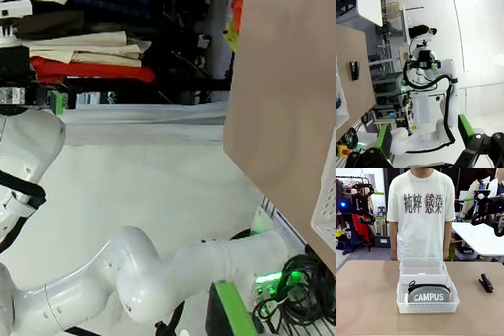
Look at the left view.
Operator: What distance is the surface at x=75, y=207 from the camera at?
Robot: I'd estimate 1.96 m.
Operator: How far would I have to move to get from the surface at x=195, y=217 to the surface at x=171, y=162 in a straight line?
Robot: My estimate is 0.34 m.
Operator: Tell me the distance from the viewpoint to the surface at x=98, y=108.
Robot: The camera is 2.33 m from the surface at x=98, y=108.
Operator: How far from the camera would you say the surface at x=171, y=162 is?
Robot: I'd estimate 2.03 m.
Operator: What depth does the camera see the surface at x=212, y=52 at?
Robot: 2.98 m, roughly.
